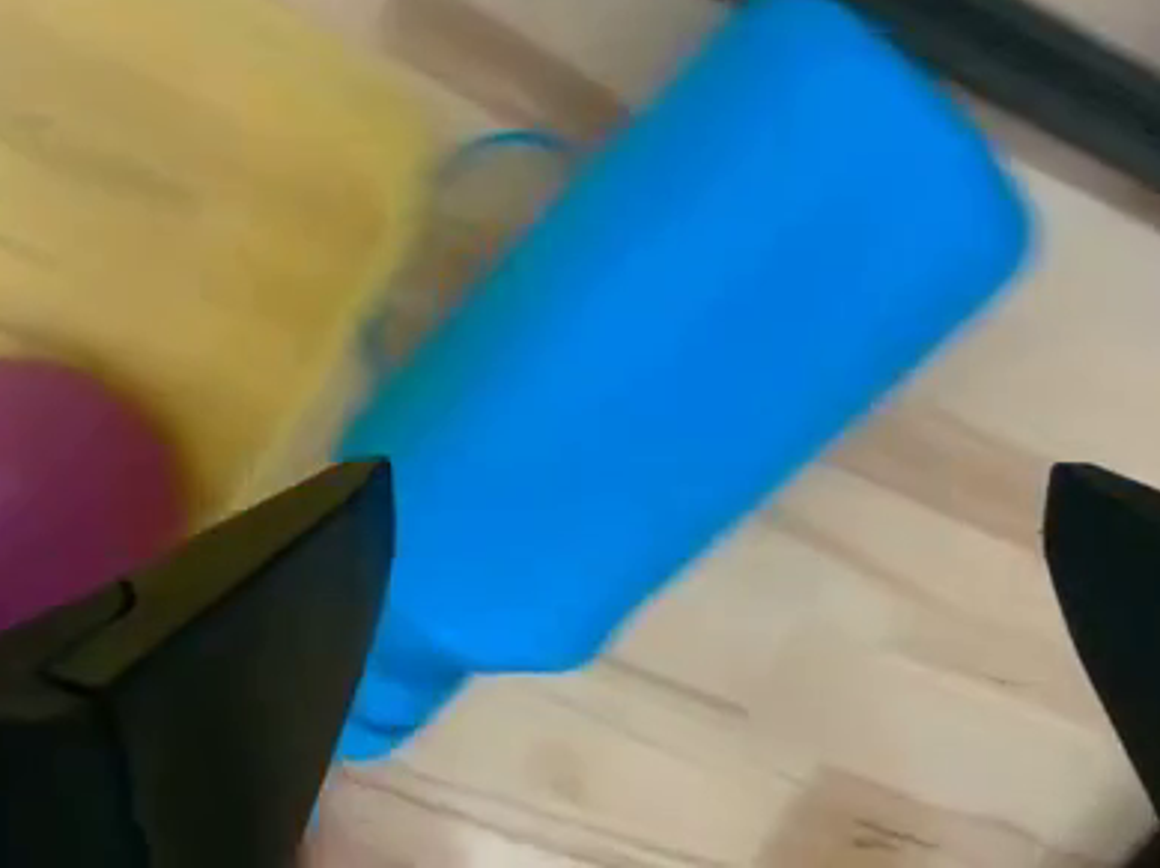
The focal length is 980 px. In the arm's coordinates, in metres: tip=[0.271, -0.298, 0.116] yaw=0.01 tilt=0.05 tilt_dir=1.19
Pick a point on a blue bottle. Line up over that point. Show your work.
Blue bottle: at (690, 332)
Spot straight below the gripper: (681, 324)
Gap right in the picture ~ 0.002 m
Gap up in the picture ~ -0.002 m
Picture right, in the arm's axes = (cos(yaw), sin(yaw)) = (cos(0.01), sin(0.01)) = (1.000, 0.010)
Picture up, in the arm's axes = (-sin(yaw), cos(yaw)) = (-0.010, 1.000)
Move = gap right * picture right + gap up * picture up = 0.002 * (1.000, 0.010) + (-0.002) * (-0.010, 1.000) = (0.002, -0.002) m
Goal = tip + move = (0.271, -0.298) + (0.002, -0.002) = (0.273, -0.300) m
Length of the move = sqrt(0.002**2 + (-0.002)**2) = 0.003 m
Already lined up (within 0.02 m)? 0.003 < 0.02, so yes
